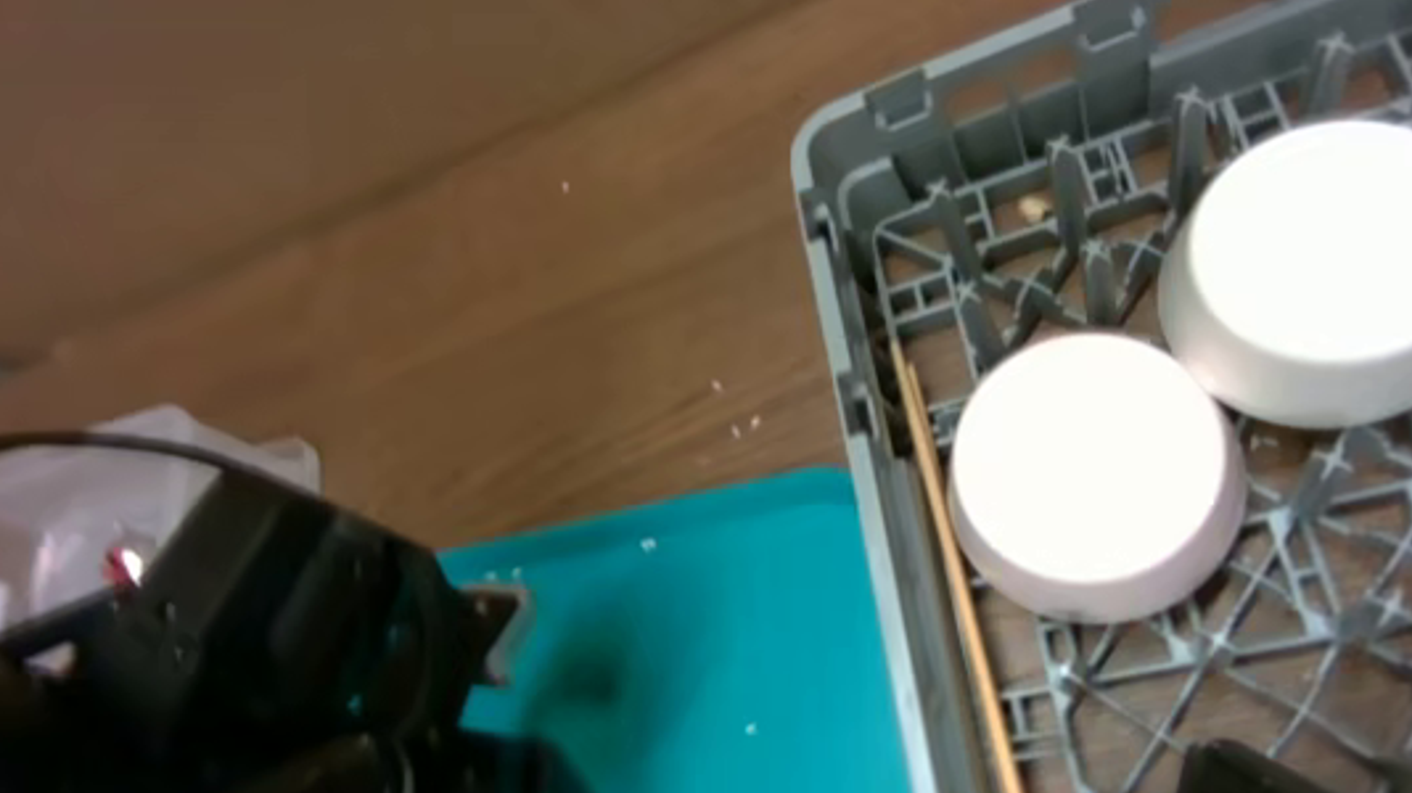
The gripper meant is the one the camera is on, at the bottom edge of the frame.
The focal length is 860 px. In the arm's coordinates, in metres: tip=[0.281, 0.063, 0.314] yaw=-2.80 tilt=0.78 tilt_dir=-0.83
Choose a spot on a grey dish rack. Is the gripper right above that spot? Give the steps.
Grey dish rack: pixel (1405, 635)
Going straight down, the gripper lands at: (1045, 733)
Offset right in the picture ~ 0.140 m
Offset up in the picture ~ 0.037 m
Picture right, in the arm's axes = (cos(yaw), sin(yaw)) = (cos(-2.80), sin(-2.80)) = (-0.942, -0.335)
Picture up, in the arm's axes = (-sin(yaw), cos(yaw)) = (0.335, -0.942)
Move = offset right * picture right + offset up * picture up = 0.140 * (-0.942, -0.335) + 0.037 * (0.335, -0.942) = (-0.119, -0.082) m
New position = tip + move = (0.281, 0.063) + (-0.119, -0.082) = (0.162, -0.019) m
Length of the move = sqrt((-0.119)**2 + (-0.082)**2) = 0.145 m
Lined up (within 0.02 m)? 0.145 >= 0.02, so no
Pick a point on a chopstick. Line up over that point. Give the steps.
Chopstick: pixel (1006, 767)
Going straight down, the gripper lands at: (1045, 733)
Offset right in the picture ~ -0.017 m
Offset up in the picture ~ -0.014 m
Picture right, in the arm's axes = (cos(yaw), sin(yaw)) = (cos(-2.80), sin(-2.80)) = (-0.942, -0.335)
Picture up, in the arm's axes = (-sin(yaw), cos(yaw)) = (0.335, -0.942)
Move = offset right * picture right + offset up * picture up = -0.017 * (-0.942, -0.335) + (-0.014) * (0.335, -0.942) = (0.011, 0.019) m
New position = tip + move = (0.281, 0.063) + (0.011, 0.019) = (0.292, 0.082) m
Length of the move = sqrt(0.011**2 + 0.019**2) = 0.022 m
Lined up to begin with (within 0.02 m)? 0.022 >= 0.02, so no
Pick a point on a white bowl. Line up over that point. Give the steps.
White bowl: pixel (1333, 260)
Going straight down, the gripper lands at: (1045, 733)
Offset right in the picture ~ 0.119 m
Offset up in the picture ~ 0.164 m
Picture right, in the arm's axes = (cos(yaw), sin(yaw)) = (cos(-2.80), sin(-2.80)) = (-0.942, -0.335)
Picture up, in the arm's axes = (-sin(yaw), cos(yaw)) = (0.335, -0.942)
Move = offset right * picture right + offset up * picture up = 0.119 * (-0.942, -0.335) + 0.164 * (0.335, -0.942) = (-0.057, -0.194) m
New position = tip + move = (0.281, 0.063) + (-0.057, -0.194) = (0.224, -0.131) m
Length of the move = sqrt((-0.057)**2 + (-0.194)**2) = 0.202 m
Lined up to begin with (within 0.02 m)? 0.202 >= 0.02, so no
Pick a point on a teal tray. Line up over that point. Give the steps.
Teal tray: pixel (699, 685)
Going straight down, the gripper lands at: (1045, 733)
Offset right in the picture ~ -0.177 m
Offset up in the picture ~ 0.022 m
Picture right, in the arm's axes = (cos(yaw), sin(yaw)) = (cos(-2.80), sin(-2.80)) = (-0.942, -0.335)
Picture up, in the arm's axes = (-sin(yaw), cos(yaw)) = (0.335, -0.942)
Move = offset right * picture right + offset up * picture up = -0.177 * (-0.942, -0.335) + 0.022 * (0.335, -0.942) = (0.174, 0.039) m
New position = tip + move = (0.281, 0.063) + (0.174, 0.039) = (0.455, 0.102) m
Length of the move = sqrt(0.174**2 + 0.039**2) = 0.178 m
Lined up to begin with (within 0.02 m)? 0.178 >= 0.02, so no
